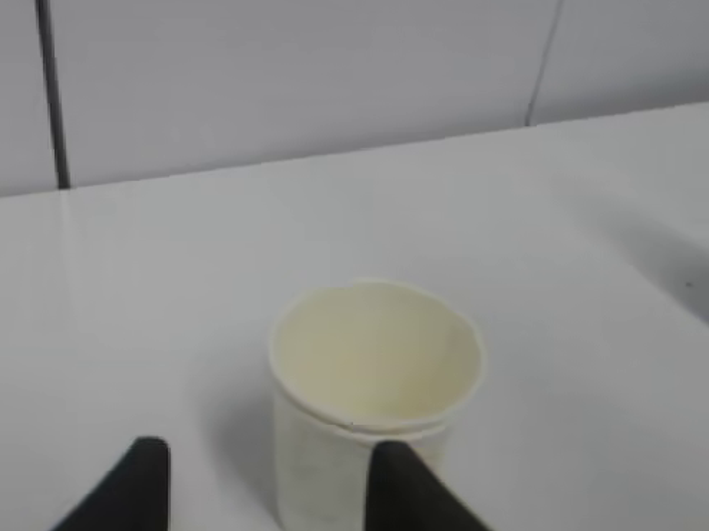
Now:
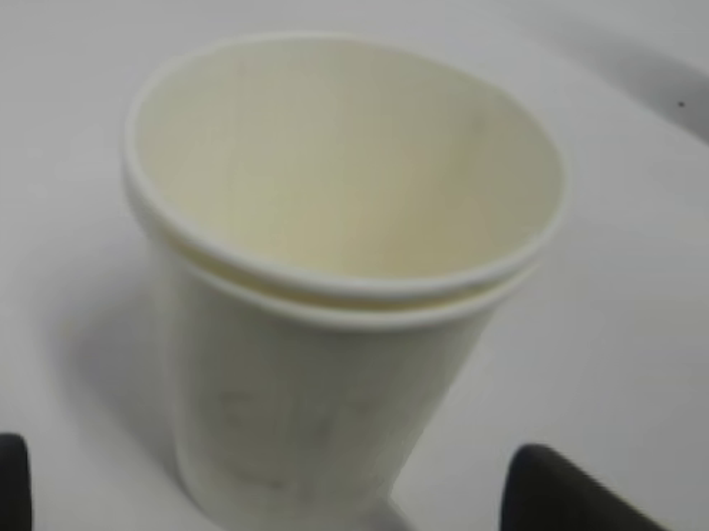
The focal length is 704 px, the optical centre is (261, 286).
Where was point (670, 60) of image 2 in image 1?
[687, 242]
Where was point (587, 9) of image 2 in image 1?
[627, 192]
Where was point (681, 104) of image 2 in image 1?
[684, 281]
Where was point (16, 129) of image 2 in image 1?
[189, 285]
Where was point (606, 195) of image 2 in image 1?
[597, 356]
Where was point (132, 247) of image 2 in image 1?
[258, 372]
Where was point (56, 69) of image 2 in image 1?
[215, 239]
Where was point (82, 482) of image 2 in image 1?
[223, 514]
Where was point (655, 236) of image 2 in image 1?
[626, 389]
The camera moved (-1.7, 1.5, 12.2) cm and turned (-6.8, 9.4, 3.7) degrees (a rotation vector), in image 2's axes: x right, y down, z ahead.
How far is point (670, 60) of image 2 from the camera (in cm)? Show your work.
Same point in image 1: (687, 242)
Lens distortion: small
With the camera's turn undone = (687, 242) rotated by (6.8, -9.4, -3.7) degrees = (542, 142)
Disparity in x = 542 − 670 = -128 px
Pixels from centre = 542 − 261 = 281 px
Depth = (focal length × move right − pixels from centre × move ahead) / disparity = (704 × (-1.7) − 281 × 12.2) / (-128) = (-1196.8 − 3428.2) / (-128) = -4625 / (-128) = 36.1 cm
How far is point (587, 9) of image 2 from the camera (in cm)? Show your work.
Same point in image 1: (627, 192)
Lens distortion: small
With the camera's turn undone = (627, 192) rotated by (6.8, -9.4, -3.7) degrees = (488, 95)
Disparity in x = 488 − 587 = -99 px
Pixels from centre = 488 − 261 = 227 px
Depth = (focal length × move right − pixels from centre × move ahead) / disparity = (704 × (-1.7) − 227 × 12.2) / (-99) = (-1196.8 − 2769.4) / (-99) = -3966.2 / (-99) = 40.1 cm
